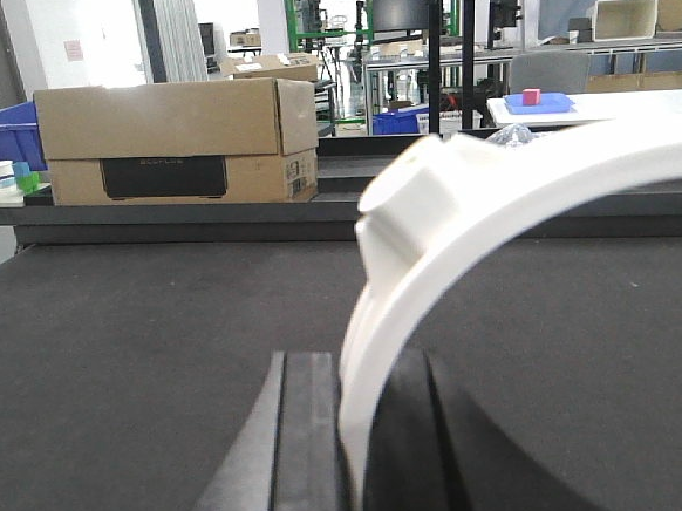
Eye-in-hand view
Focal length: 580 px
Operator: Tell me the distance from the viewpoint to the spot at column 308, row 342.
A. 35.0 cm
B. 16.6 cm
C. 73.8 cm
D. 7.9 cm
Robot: C
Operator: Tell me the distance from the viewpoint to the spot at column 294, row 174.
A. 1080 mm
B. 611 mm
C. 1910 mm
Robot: A
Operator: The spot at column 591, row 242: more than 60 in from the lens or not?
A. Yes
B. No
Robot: B
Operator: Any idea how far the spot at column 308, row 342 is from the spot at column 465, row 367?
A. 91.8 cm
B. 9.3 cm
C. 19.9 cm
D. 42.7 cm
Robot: C
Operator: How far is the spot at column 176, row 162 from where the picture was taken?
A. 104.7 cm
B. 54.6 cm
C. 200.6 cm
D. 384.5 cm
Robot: A
